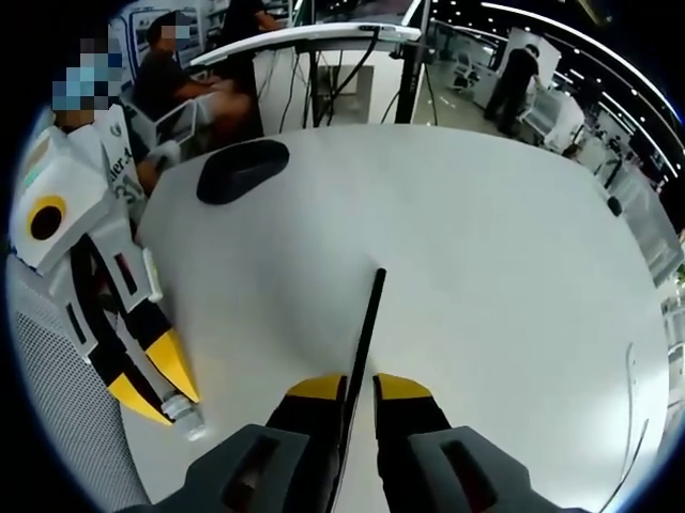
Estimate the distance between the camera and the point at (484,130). approx. 2044 millimeters
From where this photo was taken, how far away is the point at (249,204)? approx. 188 millimeters
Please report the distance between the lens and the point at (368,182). approx. 209 millimeters
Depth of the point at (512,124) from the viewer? approx. 1900 millimeters
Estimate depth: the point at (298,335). approx. 135 millimeters
